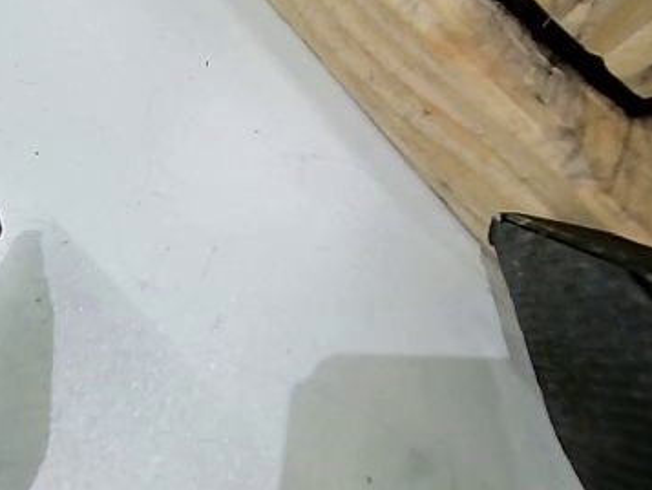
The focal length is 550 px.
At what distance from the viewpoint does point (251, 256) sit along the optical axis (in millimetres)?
109

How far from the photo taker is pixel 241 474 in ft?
0.306

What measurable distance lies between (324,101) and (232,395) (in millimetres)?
70

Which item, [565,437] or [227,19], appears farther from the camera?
[227,19]

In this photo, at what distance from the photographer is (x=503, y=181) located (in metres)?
0.105

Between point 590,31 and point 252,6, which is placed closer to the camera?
point 590,31

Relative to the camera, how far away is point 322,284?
0.109 metres

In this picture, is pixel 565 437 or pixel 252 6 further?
pixel 252 6

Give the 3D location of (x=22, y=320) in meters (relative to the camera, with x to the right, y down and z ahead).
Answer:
(-0.055, 0.014, 0.096)

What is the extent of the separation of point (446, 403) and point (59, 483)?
6.7cm

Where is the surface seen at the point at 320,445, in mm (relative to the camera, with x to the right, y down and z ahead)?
(-1, 34, 97)

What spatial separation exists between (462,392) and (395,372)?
0.012 metres

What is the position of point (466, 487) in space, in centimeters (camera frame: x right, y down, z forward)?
(2.3, 4.0, 9.8)

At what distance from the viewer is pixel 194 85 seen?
12.4 cm

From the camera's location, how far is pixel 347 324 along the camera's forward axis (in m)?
0.107

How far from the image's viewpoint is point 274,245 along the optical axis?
111 millimetres

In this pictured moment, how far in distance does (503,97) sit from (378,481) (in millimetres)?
68

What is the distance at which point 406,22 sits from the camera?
0.341ft

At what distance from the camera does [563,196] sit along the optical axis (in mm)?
96

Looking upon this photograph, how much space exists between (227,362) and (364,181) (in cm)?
4.8

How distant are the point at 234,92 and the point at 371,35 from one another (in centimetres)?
3.4
